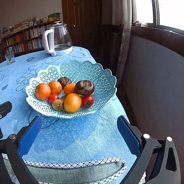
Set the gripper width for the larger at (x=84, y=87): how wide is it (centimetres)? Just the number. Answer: 4.3
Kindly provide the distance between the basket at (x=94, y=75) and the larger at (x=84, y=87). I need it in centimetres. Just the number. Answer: 9.2
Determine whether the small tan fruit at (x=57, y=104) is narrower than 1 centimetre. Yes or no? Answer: no
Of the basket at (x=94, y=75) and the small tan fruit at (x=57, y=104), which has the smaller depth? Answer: small tan fruit
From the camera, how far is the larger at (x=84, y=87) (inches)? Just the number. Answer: 7.7
